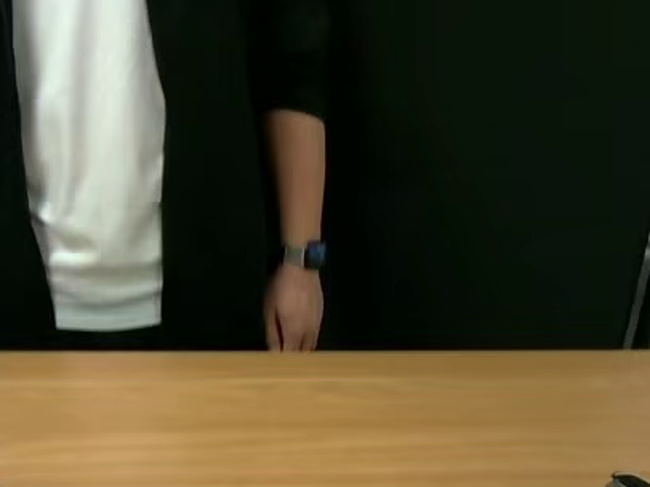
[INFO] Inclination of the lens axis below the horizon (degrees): 19 degrees
